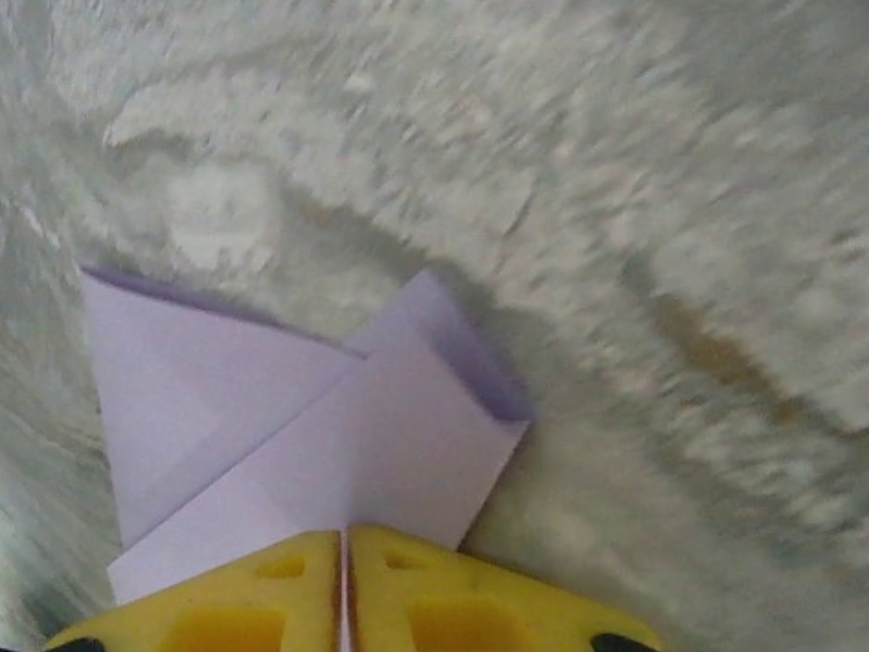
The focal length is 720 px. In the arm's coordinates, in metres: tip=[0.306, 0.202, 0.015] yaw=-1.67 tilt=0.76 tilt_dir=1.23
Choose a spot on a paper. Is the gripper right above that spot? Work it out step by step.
Paper: pixel (256, 434)
Spot straight below the gripper: (360, 553)
Error right in the image ≈ -0.012 m
Error up in the image ≈ 0.016 m
Image right, in the arm's axes = (cos(yaw), sin(yaw)) = (cos(-1.67), sin(-1.67)) = (-0.099, -0.995)
Image up, in the arm's axes = (-sin(yaw), cos(yaw)) = (0.995, -0.099)
Move = error right * image right + error up * image up = -0.012 * (-0.099, -0.995) + 0.016 * (0.995, -0.099) = (0.017, 0.010) m
Goal = tip + move = (0.306, 0.202) + (0.017, 0.010) = (0.323, 0.212) m
Length of the move = sqrt(0.017^2 + 0.010^2) = 0.01972 m
Lined up (within 0.02 m)? 0.01972 < 0.02, so yes
